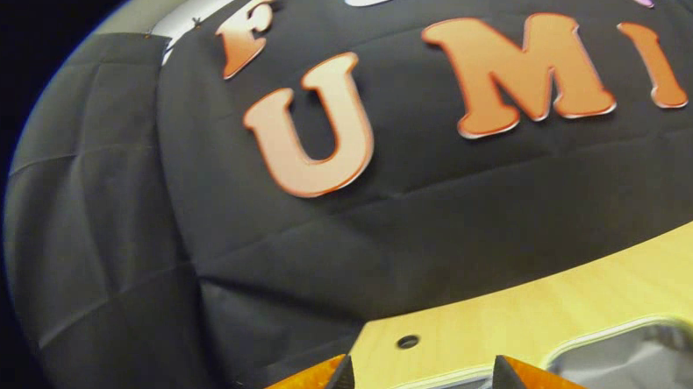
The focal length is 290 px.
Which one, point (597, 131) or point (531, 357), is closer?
point (531, 357)

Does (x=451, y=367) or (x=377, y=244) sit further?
(x=377, y=244)

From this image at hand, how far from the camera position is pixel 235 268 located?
2.424ft

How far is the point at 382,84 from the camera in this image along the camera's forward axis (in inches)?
22.43

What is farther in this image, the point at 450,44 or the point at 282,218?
the point at 282,218

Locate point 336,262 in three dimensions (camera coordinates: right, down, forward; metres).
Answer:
(-0.030, 0.195, 0.705)

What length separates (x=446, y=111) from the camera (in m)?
0.534

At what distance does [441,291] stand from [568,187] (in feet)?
1.390

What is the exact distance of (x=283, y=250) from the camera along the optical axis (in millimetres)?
728

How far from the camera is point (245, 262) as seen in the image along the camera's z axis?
2.423 feet

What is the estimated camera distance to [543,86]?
44.1 cm

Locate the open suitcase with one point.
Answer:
(651,358)

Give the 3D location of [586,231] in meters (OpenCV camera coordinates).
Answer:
(0.542, 0.076, 0.465)

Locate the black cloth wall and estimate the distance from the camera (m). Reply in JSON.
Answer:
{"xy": [475, 218], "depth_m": 0.561}

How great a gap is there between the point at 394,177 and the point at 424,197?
3.25 inches

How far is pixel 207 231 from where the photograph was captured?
2.534ft

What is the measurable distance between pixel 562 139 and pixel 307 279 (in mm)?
741

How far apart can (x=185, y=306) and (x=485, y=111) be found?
916mm

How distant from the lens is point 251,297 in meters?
0.735
